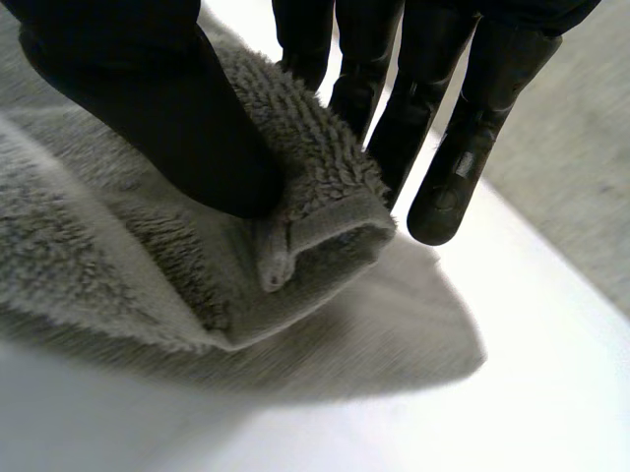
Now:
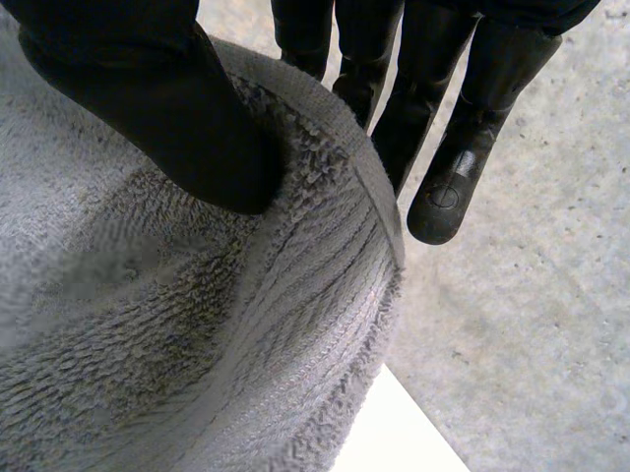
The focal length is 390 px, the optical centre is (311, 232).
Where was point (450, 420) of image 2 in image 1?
[595, 261]
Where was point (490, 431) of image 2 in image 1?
out of view
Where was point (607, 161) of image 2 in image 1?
out of view
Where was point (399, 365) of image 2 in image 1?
[533, 211]
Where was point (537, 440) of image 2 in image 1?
out of view
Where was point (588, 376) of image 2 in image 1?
out of view
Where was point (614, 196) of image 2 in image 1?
out of view
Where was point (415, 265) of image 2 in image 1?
[553, 94]
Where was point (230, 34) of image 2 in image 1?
out of view
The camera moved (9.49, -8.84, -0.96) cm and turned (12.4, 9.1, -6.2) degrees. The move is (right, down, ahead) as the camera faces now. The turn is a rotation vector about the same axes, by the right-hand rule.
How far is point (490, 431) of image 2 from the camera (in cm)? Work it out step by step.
Same point in image 1: out of view, so can't triangulate
Depth ≈ 59.3 cm
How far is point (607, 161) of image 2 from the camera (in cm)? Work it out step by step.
Same point in image 1: out of view, so can't triangulate
Depth ≈ 51.8 cm
